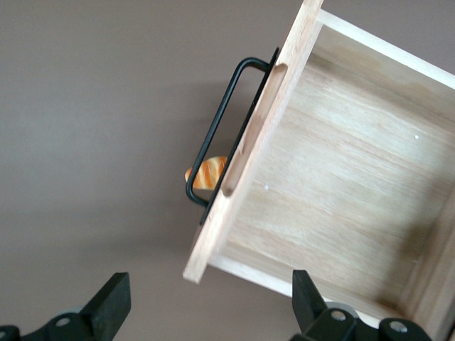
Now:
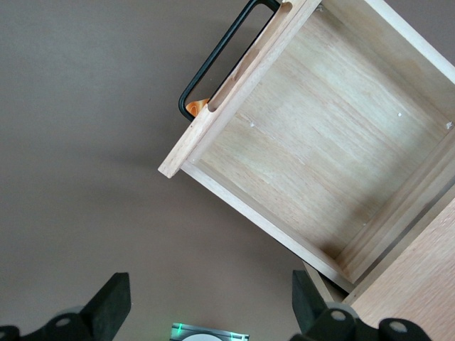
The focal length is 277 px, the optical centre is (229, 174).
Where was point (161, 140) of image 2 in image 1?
[166, 214]
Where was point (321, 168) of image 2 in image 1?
[351, 213]
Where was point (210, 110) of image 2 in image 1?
[226, 194]
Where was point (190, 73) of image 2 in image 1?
[180, 139]
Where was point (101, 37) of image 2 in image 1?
[82, 126]
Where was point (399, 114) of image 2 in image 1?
[416, 137]
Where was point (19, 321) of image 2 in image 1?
out of view
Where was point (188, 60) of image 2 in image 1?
[176, 126]
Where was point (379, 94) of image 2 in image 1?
[390, 122]
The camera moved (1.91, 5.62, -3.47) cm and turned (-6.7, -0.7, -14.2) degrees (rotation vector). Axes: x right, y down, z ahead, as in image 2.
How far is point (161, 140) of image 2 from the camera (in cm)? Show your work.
In image 1: (166, 214)
Lens distortion: small
With the camera's turn undone = (166, 214) rotated by (6.7, 0.7, 14.2) degrees = (166, 166)
Disparity in y = 166 - 140 = 26 px
Pixels from centre = 166 - 174 = -8 px
Depth = (focal length × move down - pixels from centre × move ahead) / disparity = (277 × 5.62 - (-8) × (-3.47)) / 26 = (1556.74 - 27.76) / 26 = 1528.98 / 26 = 58.8 cm
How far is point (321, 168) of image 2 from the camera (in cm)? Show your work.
In image 1: (351, 213)
Lens distortion: small
With the camera's turn undone = (351, 213) rotated by (6.7, 0.7, 14.2) degrees = (344, 210)
Disparity in y = 210 - 168 = 42 px
Pixels from centre = 210 - 174 = 36 px
Depth = (focal length × move down - pixels from centre × move ahead) / disparity = (277 × 5.62 - 36 × (-3.47)) / 42 = (1556.74 - (-124.92)) / 42 = 1681.66 / 42 = 40.0 cm
